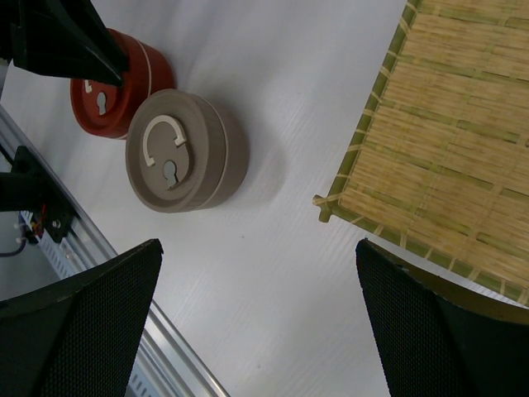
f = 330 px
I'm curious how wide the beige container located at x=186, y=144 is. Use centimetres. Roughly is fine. 12 centimetres
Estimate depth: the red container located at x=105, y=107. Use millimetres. 347 millimetres
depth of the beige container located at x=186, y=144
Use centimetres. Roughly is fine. 29 centimetres
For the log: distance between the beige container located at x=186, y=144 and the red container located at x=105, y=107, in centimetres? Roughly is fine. 13 centimetres
